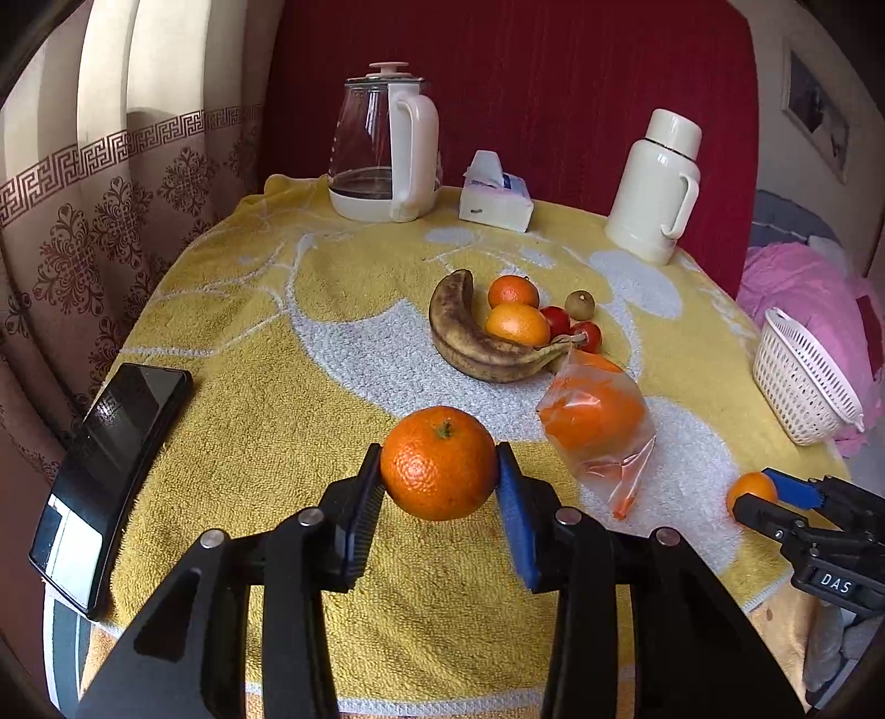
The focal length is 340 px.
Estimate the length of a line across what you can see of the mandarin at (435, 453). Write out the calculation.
Physical size ≈ 3.8 cm
Opposite edges: (426, 408), (450, 520)
Apparent size = √((450 - 426)² + (520 - 408)²) = 115 px
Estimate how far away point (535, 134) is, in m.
0.76
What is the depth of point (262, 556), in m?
0.07
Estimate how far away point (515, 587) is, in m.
0.12
